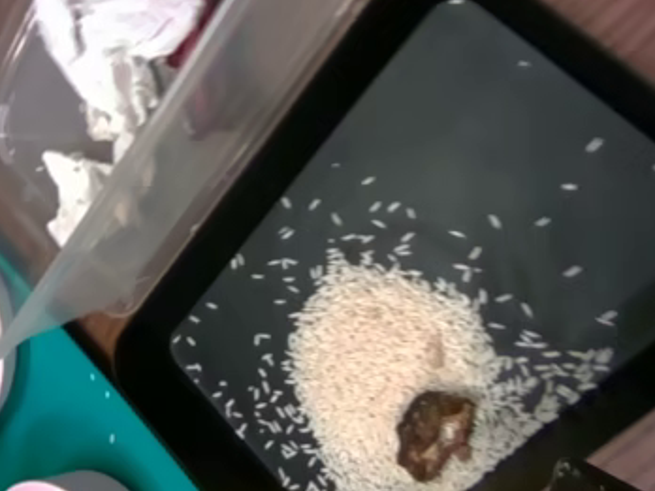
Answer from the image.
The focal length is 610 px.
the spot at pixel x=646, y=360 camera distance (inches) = 10.6
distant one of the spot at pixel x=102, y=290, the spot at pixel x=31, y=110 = spot at pixel x=31, y=110
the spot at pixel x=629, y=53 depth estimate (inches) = 10.3
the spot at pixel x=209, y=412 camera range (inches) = 13.8
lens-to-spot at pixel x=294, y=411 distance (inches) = 13.1
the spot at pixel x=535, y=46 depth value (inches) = 10.8
